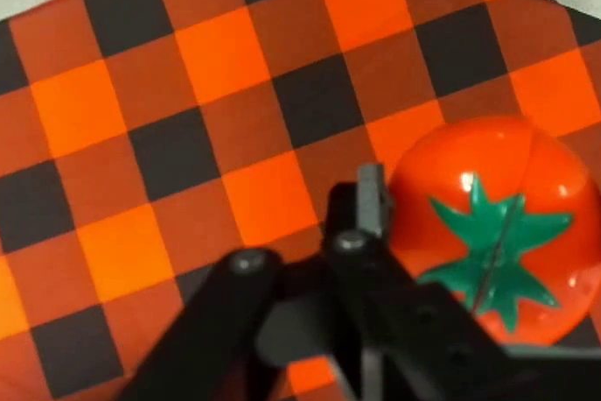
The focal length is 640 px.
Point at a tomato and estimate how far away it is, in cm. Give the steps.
Position in the image: (498, 222)
Opposite edges: (408, 149), (596, 293)
Apparent span = √((596 − 408)² + (293 − 149)²) = 237 px
True span ≈ 5.8 cm
Depth = focal length × true span ÷ apparent span = 640 × 5.8 ÷ 237 = 15.7 cm
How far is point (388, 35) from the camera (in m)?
0.354
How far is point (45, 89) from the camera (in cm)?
35.0
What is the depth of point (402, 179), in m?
0.162
